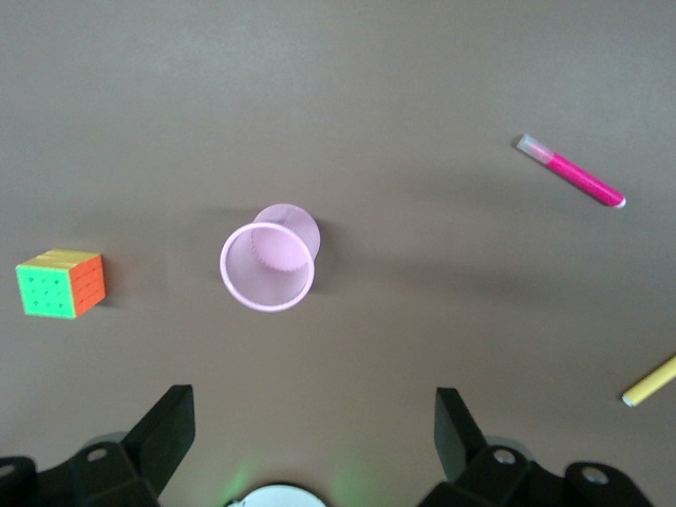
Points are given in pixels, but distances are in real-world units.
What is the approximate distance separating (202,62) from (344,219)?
0.729 ft

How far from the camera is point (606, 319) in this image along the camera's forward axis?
1.614 ft

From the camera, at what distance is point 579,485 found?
0.304 feet

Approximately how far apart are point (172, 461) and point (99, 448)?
0.033m

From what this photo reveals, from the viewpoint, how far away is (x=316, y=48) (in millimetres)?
412

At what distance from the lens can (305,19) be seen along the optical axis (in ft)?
1.325

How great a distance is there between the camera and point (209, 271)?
19.74 inches

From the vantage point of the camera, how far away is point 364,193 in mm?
458

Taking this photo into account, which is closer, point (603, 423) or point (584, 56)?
point (584, 56)

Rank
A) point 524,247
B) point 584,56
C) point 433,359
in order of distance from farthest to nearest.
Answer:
point 433,359
point 524,247
point 584,56

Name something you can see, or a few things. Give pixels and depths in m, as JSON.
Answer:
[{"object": "yellow marker", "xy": [651, 380], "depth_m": 0.509}, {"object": "pale pink cup", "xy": [268, 266], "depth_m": 0.485}, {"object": "colour cube", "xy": [61, 284], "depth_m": 0.453}, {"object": "pink marker", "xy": [571, 171], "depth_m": 0.429}]

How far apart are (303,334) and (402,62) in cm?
33.4

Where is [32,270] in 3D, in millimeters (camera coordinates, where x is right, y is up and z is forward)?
(-342, -14, 449)

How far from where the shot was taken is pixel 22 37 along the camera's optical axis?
0.424 metres

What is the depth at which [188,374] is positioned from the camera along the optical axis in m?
0.554

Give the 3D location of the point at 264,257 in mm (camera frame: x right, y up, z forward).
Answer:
(-90, 1, 484)

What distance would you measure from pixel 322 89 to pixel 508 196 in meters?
0.233

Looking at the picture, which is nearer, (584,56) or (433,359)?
(584,56)
